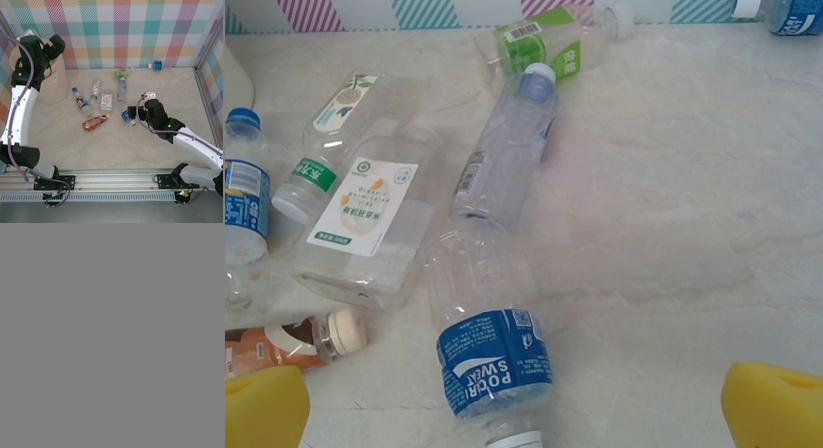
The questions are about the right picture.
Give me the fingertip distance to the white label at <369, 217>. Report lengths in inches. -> 10.0 in.
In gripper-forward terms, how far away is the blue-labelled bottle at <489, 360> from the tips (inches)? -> 4.2 in.
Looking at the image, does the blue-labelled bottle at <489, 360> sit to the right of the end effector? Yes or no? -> No.
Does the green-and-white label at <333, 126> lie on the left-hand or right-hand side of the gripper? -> Left.
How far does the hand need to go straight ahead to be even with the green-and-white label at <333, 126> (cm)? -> 30.5 cm.
